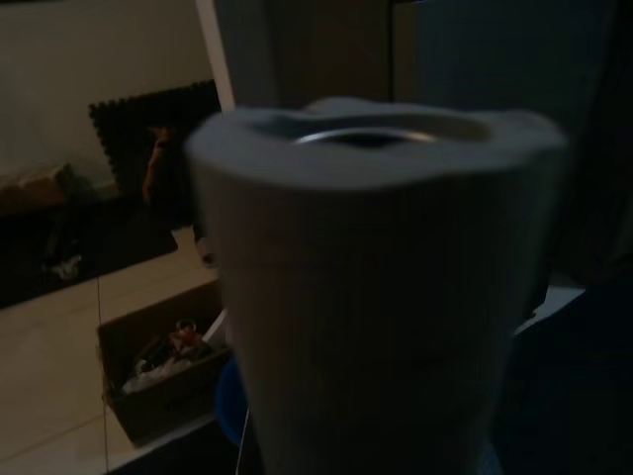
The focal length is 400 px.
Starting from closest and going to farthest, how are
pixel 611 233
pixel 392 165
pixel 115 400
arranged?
pixel 392 165, pixel 115 400, pixel 611 233

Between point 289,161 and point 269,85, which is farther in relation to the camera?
point 269,85

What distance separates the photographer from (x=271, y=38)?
38.40 inches

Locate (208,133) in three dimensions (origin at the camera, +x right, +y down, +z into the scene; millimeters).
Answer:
(-20, -19, 76)

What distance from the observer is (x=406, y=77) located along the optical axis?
0.630 metres

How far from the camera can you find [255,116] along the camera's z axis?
0.085m

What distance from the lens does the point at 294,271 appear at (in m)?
0.064

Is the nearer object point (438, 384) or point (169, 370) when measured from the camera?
point (438, 384)

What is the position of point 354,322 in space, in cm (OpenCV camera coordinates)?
(0.6, 1.4, 6.6)

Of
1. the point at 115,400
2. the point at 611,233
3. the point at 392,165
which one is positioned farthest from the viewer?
the point at 611,233

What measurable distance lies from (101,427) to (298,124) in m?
1.156

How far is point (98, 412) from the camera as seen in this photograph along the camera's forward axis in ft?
3.371

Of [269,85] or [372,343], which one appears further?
[269,85]

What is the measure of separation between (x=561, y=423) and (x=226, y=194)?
1057 mm

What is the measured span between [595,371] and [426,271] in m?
1.148

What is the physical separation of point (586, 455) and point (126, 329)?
1.114 m

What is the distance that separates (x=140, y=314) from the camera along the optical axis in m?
1.100

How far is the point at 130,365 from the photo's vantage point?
1101 millimetres

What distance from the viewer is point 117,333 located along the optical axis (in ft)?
3.569

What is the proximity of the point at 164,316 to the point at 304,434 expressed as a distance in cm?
115.3

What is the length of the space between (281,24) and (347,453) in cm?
99.3

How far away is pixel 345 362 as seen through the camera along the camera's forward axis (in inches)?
2.75

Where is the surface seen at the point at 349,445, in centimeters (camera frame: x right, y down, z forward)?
(0.7, 4.1, 7.8)
